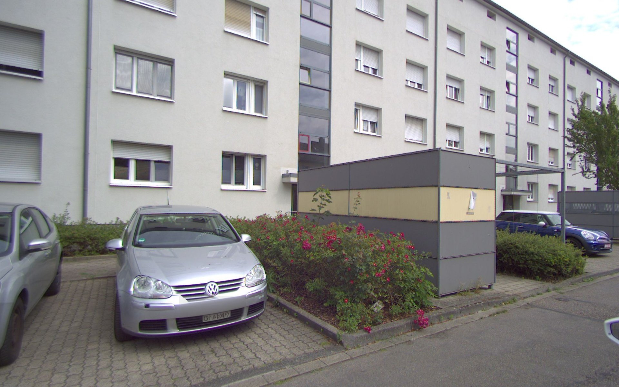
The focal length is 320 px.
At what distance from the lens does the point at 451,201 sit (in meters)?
5.17

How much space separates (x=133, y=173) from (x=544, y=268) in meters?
11.5

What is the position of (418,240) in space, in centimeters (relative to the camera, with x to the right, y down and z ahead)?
(175, 70, 519)

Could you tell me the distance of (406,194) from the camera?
17.9 ft

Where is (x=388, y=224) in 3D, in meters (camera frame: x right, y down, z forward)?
(1.39, 0.51, 5.80)

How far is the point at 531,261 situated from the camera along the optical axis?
6625 millimetres

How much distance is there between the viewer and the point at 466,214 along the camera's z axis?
5.38 metres

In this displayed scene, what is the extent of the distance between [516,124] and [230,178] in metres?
21.3

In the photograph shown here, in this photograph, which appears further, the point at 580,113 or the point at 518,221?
the point at 580,113

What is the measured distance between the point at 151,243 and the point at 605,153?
23503 mm

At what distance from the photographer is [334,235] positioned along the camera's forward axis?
4.26 m

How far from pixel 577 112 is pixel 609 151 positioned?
3.03m

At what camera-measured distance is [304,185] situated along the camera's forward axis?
27.3ft

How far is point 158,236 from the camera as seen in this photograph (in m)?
5.38

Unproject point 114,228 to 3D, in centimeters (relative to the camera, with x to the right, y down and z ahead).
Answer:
(-564, 89, 907)

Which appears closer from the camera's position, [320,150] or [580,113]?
[320,150]

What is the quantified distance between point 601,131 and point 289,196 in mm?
19052

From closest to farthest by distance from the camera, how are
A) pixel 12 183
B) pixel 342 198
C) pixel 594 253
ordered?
pixel 342 198, pixel 12 183, pixel 594 253

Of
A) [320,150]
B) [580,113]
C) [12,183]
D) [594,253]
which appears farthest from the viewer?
[580,113]

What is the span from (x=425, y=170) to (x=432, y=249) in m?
1.21

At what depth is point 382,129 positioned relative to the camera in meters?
15.7

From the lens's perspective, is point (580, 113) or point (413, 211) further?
point (580, 113)

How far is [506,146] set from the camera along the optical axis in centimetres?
2213
